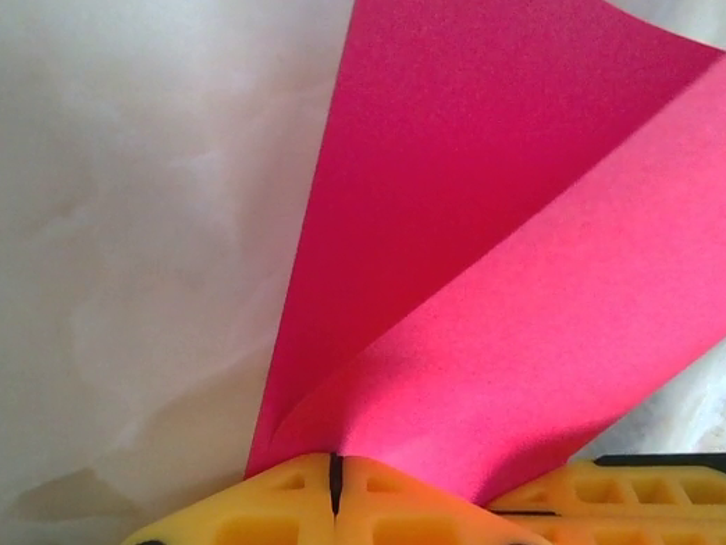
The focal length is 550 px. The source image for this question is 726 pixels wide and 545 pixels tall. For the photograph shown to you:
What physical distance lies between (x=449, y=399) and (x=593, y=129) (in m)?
0.057

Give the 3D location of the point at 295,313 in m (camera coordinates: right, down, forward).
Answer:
(-0.010, 0.006, 0.078)

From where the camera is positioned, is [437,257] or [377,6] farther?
[437,257]

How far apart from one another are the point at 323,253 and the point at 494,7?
43 mm

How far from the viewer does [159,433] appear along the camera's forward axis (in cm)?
7.0

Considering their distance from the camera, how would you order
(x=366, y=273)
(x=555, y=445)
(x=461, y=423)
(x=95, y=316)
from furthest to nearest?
(x=555, y=445) > (x=461, y=423) > (x=366, y=273) > (x=95, y=316)

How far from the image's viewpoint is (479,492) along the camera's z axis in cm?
13.0

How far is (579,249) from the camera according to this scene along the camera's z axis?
0.383 feet

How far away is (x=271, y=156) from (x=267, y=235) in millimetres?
10

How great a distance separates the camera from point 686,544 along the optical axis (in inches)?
4.55

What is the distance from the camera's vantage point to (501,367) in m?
0.115

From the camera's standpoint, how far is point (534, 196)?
0.334 ft

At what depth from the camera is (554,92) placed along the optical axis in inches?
3.70

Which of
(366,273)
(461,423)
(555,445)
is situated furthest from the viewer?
(555,445)

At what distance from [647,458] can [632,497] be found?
0.018 m

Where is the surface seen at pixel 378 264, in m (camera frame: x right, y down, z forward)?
(0.002, -0.001, 0.084)

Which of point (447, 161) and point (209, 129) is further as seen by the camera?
point (447, 161)

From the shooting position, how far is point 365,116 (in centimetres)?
7.4

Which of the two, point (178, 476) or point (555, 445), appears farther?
point (555, 445)

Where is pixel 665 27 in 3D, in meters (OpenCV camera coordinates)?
(0.059, -0.048, 0.111)

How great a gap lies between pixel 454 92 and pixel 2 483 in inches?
3.04

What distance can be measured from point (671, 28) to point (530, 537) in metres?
0.102

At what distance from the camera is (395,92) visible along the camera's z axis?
0.246 ft
